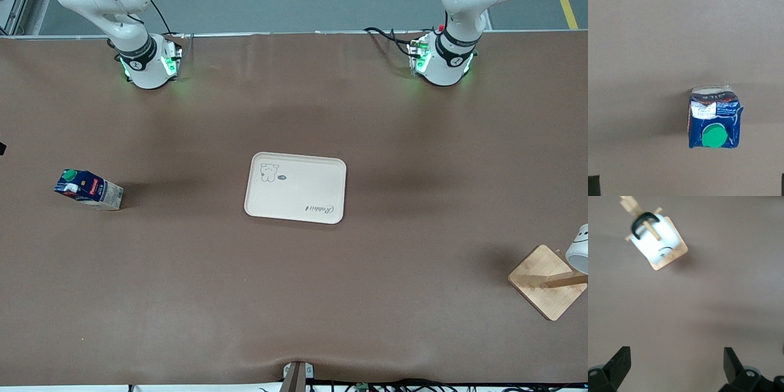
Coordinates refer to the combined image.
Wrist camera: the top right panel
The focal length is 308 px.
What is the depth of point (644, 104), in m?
0.611
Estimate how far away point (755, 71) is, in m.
0.603
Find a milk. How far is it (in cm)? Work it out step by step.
Pixel: (715, 127)
Endpoints: (689, 115), (740, 116)
Apparent size = √((740 - 689)² + (116 - 115)²) = 51 px
True size ≈ 6.8 cm
Depth = focal length × true size / apparent size = 308 × 6.8 / 51 = 41.1 cm
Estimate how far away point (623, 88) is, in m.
0.608
